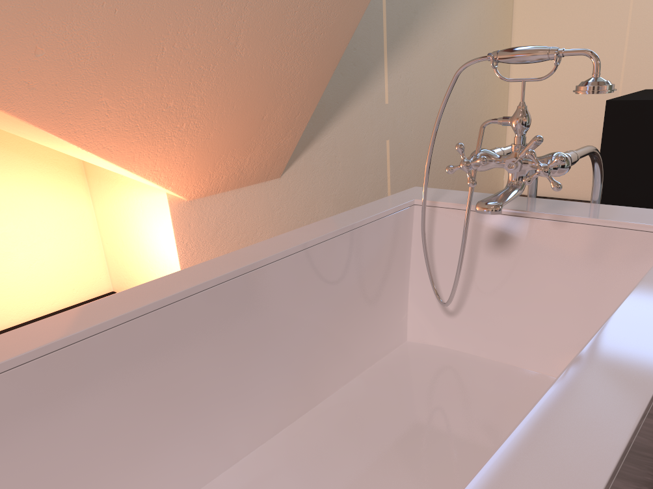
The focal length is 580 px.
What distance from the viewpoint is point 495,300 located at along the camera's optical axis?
1426mm

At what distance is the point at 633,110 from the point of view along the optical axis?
9.05ft

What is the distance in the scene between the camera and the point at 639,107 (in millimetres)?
2742

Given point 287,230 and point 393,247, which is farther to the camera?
point 287,230

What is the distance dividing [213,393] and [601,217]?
910mm

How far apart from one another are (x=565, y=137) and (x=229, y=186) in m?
2.76

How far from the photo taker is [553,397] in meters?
0.61

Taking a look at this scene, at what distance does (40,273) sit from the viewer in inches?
92.1

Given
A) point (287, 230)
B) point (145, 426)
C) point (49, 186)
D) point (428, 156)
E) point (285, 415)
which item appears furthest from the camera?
point (287, 230)

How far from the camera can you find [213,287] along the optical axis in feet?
3.40

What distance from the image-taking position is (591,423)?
568 millimetres

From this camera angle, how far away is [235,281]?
108cm

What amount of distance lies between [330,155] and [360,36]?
0.60m

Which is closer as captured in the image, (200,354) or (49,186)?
(200,354)

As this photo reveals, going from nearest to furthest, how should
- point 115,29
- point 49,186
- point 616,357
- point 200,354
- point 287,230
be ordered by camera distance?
point 616,357 → point 200,354 → point 115,29 → point 49,186 → point 287,230

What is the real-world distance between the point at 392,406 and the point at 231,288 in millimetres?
466

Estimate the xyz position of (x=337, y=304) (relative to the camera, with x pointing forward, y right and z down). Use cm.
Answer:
(134, 2, 14)

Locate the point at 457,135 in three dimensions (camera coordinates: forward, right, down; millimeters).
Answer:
(3737, 844, -702)

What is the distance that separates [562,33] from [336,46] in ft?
8.19

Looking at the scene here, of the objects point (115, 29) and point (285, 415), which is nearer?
point (285, 415)

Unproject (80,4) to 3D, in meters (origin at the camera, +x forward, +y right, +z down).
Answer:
(1.29, -0.54, -0.53)

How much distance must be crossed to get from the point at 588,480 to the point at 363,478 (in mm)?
621

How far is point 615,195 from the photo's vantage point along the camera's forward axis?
9.56 feet
